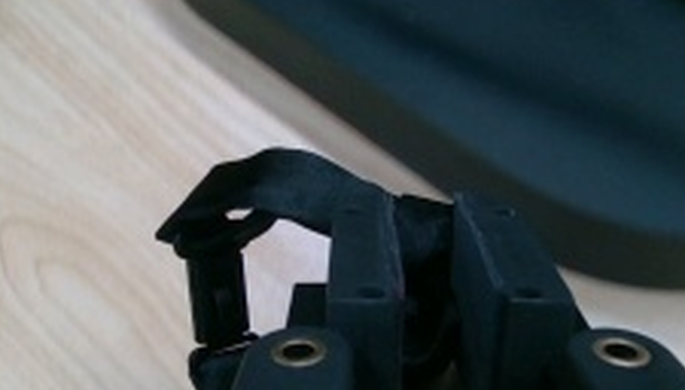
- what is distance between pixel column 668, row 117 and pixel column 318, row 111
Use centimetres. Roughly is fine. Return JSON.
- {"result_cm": 12}
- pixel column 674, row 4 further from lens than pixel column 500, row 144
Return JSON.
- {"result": true}
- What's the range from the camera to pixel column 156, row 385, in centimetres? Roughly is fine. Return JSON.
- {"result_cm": 18}
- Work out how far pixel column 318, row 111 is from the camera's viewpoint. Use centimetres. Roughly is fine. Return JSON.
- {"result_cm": 24}
